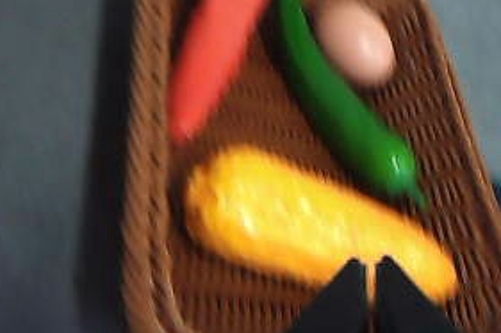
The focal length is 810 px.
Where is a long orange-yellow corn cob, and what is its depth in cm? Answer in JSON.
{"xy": [318, 223], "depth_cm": 34.9}
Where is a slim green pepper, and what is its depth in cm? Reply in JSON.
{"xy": [336, 105], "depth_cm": 44.1}
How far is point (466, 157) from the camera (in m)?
0.438
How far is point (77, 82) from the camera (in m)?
0.393
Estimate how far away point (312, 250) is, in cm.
34.7
